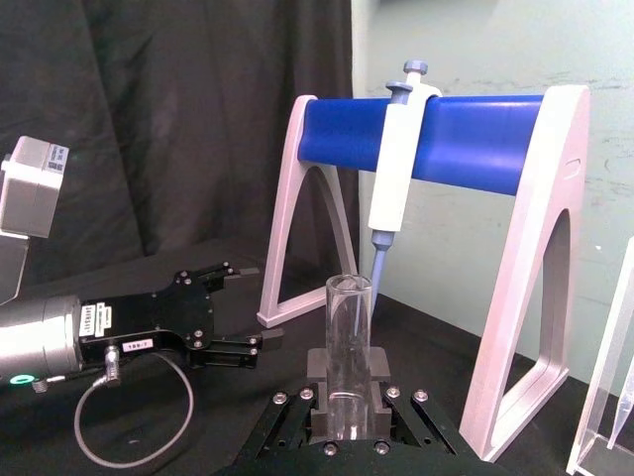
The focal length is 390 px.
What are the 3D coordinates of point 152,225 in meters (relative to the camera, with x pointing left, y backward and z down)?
(0.297, -0.702, -0.024)

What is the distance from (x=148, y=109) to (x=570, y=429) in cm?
69.9

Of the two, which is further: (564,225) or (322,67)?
(322,67)

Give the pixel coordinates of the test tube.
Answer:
[349, 328]

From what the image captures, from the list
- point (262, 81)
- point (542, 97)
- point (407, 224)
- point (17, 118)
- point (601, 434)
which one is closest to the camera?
point (542, 97)

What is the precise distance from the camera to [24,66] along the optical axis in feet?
1.716

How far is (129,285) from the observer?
60.2cm

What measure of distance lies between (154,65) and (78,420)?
1.820 feet

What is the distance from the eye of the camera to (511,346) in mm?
276

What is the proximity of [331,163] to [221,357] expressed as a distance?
8.89 inches

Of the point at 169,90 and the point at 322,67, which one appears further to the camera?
the point at 322,67

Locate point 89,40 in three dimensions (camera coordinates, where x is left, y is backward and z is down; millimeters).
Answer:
(328, -558, -287)

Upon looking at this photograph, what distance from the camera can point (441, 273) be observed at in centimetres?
86.0

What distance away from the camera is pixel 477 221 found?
2.500 feet

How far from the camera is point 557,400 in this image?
0.367 m

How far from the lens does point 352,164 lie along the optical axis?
1.278 ft

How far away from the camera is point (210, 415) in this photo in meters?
0.366

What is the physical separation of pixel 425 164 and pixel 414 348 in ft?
0.790
